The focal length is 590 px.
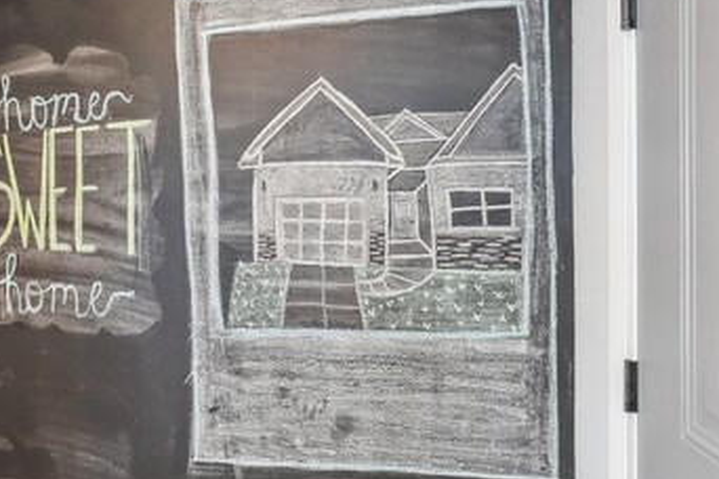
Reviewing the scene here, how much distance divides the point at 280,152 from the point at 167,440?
88cm

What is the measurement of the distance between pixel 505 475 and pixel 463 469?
105 mm

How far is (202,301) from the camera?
5.30 feet

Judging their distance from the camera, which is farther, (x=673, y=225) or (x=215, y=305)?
(x=215, y=305)

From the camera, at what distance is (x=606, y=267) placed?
54.9 inches

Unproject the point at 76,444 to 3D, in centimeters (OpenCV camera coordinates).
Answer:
(-84, 61, 162)

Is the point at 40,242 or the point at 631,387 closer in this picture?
the point at 631,387

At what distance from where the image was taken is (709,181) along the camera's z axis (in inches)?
42.0

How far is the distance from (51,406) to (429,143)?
132cm

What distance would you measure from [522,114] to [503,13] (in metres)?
0.26

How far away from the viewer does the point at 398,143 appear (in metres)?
1.61

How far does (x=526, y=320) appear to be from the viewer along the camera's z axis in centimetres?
163

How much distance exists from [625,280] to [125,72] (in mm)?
1344

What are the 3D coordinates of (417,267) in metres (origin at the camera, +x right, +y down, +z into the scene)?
(0.14, 0.07, 1.61)

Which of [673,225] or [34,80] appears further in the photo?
[34,80]

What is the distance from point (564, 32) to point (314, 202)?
75cm

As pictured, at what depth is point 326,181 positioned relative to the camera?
1.61 m

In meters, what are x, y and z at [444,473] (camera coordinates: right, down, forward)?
(0.21, 0.62, 1.64)

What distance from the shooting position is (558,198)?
1.63 meters

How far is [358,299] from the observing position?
63.7 inches

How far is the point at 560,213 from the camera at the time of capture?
163 centimetres
